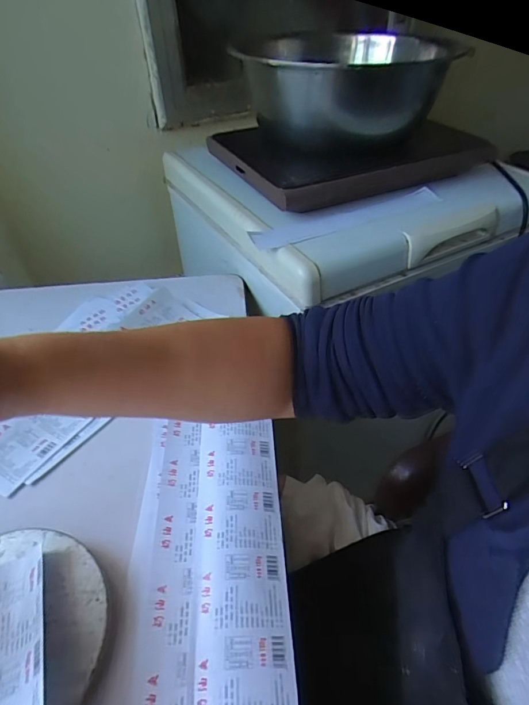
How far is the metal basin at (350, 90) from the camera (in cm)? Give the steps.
Endpoints: (229, 52), (472, 48)
Physical size ≈ 37.0 cm
Size in the image = sqrt((472 - 229)^2 + (52 - 48)^2) = 243 px
Focal length ≈ 420 px
Depth = focal length * physical size / size in the image = 420 * 37.0 / 243 = 64.0 cm
